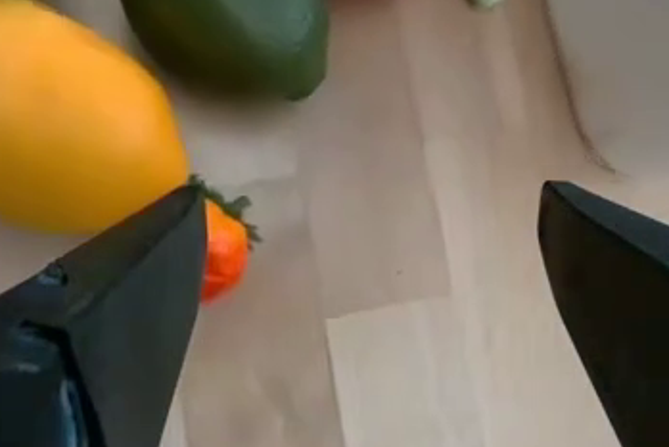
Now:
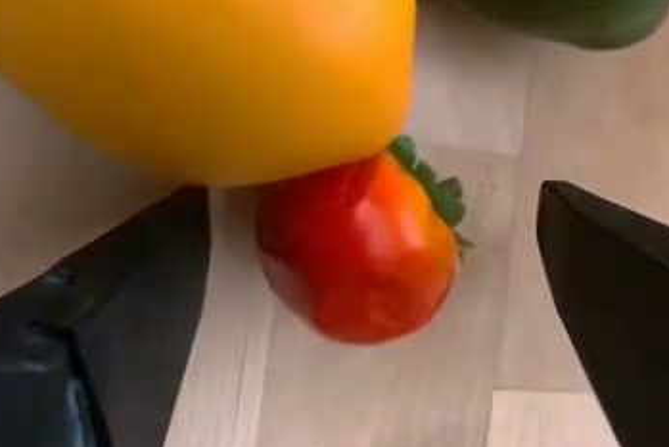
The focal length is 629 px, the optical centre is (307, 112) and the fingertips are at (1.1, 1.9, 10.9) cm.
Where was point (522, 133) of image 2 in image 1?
[296, 159]
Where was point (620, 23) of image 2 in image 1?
[292, 85]
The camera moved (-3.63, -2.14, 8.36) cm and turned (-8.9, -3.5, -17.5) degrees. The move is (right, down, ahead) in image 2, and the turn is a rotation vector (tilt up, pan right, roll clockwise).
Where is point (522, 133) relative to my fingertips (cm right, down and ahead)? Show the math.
Match in image 1: (296, 159)
Lens distortion: small
With the camera's turn undone = (296, 159) rotated by (8.9, 3.5, 17.5) degrees = (335, 63)
Shift in x = 335 - 522 = -187 px
Pixels from centre = 335 - 307 = 28 px
Depth = (focal length · move right - pixels from centre · move ahead) / shift = (629 · (-3.63) - 28 · 8.36) / (-187) = (-2283.27 - 234.08) / (-187) = -2517.35 / (-187) = 13.5 cm
Right of the camera = (x - centre x) · depth / focal length = (522 - 307) · 13.5 / 629 = 4.6 cm
Down from the camera = (y - centre y) · depth / focal length = (133 - 112) · 13.5 / 629 = 0.5 cm
From the fingertips = (right, down, depth) - fingertips = (4.6, 0.5, 13.5) - (1.1, 1.9, 10.9) = (3.5, -1.4, 2.6) cm
Would closing now pinch that exact spot? no
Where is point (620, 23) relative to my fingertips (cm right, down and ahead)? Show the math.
Match in image 1: (292, 85)
Lens distortion: small
With the camera's turn undone = (292, 85) rotated by (8.9, 3.5, 17.5) degrees = (354, -10)
Shift in x = 354 - 620 = -266 px
Pixels from centre = 354 - 307 = 47 px
Depth = (focal length · move right - pixels from centre · move ahead) / shift = (629 · (-3.63) - 47 · 8.36) / (-266) = (-2283.27 - 392.92) / (-266) = -2676.19 / (-266) = 10.1 cm
Right of the camera = (x - centre x) · depth / focal length = (620 - 307) · 10.1 / 629 = 5.0 cm
Down from the camera = (y - centre y) · depth / focal length = (23 - 112) · 10.1 / 629 = -1.4 cm
From the fingertips = (right, down, depth) - fingertips = (5.0, -1.4, 10.1) - (1.1, 1.9, 10.9) = (3.9, -3.3, -0.8) cm
Would closing now pinch that exact spot? no
